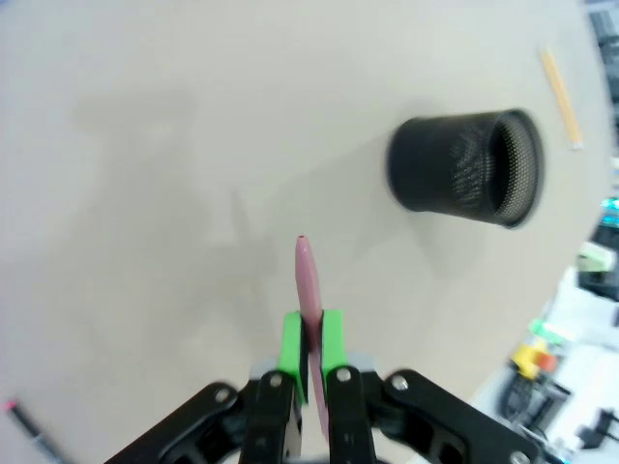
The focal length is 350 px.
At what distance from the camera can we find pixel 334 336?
0.433 feet

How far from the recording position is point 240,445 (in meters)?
0.104

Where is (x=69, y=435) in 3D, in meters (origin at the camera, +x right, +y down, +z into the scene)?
(-0.192, 0.154, 0.198)

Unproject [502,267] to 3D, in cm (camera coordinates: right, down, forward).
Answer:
(22.8, 3.2, 37.8)

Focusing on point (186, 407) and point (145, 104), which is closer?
point (186, 407)

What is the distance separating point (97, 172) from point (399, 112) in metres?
0.231

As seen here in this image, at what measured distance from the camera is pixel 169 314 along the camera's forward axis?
22.3 centimetres

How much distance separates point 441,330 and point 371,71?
26.3 cm

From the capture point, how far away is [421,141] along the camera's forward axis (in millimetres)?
243

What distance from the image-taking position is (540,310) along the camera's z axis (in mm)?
453

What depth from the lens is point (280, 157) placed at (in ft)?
0.774

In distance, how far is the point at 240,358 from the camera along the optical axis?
0.828ft

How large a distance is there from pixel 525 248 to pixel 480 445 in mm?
402

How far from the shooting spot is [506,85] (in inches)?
12.87

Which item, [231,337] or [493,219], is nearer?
[493,219]

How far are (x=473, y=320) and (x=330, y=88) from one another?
0.298 meters

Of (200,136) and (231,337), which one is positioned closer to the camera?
(200,136)

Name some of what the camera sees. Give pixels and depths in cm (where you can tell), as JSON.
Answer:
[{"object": "black pen", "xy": [29, 429]}, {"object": "cup", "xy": [464, 169], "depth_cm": 20.6}]
